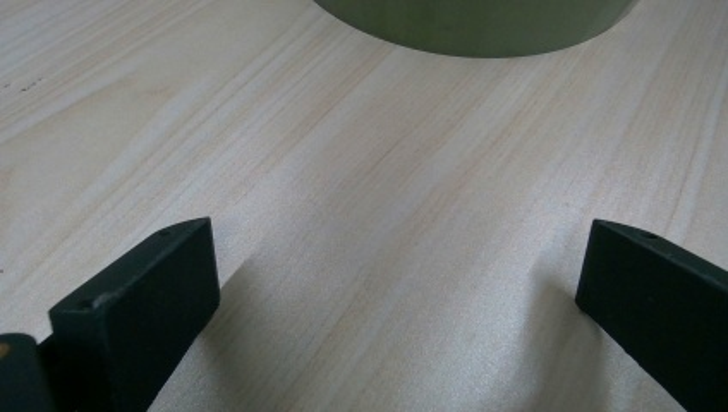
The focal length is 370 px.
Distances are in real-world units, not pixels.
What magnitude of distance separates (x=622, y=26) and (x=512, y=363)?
0.14 m

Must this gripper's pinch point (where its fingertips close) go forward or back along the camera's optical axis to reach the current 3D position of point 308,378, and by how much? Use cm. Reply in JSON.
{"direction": "back", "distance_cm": 2.5}

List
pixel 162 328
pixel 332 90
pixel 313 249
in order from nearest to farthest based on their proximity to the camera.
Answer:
pixel 162 328 < pixel 313 249 < pixel 332 90

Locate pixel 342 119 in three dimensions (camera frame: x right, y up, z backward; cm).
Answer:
(-0.7, 2.9, -12.4)

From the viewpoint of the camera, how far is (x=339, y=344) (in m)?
0.09

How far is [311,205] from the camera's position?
10.9 centimetres

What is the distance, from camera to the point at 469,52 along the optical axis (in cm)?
13.4

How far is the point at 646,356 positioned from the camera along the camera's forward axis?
0.230 ft

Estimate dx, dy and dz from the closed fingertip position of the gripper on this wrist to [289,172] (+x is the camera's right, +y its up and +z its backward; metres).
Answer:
(-0.032, 0.018, -0.001)

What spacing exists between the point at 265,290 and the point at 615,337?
81 millimetres

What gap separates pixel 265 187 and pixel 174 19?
8.9 cm

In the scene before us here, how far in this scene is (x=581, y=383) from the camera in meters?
0.09

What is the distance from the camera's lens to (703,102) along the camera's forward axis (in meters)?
0.13

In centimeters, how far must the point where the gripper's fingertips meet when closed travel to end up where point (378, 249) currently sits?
1.3

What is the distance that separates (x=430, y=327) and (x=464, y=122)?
0.07 metres

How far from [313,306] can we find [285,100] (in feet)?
0.23

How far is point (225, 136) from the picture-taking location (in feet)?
0.40

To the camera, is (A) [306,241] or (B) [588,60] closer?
(A) [306,241]

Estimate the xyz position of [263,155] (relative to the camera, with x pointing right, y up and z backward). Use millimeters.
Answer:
(-32, 16, -117)

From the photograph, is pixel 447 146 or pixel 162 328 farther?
pixel 447 146

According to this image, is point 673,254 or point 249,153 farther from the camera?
point 249,153

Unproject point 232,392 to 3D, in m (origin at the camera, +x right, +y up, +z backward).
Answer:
(-0.031, -0.044, -0.087)

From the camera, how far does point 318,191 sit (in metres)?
0.11

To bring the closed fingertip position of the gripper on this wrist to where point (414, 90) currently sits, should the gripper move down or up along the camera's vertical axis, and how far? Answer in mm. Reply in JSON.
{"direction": "up", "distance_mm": 48}

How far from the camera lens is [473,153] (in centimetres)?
11.8

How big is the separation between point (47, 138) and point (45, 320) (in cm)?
6.1

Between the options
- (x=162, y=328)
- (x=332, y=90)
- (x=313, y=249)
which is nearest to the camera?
(x=162, y=328)
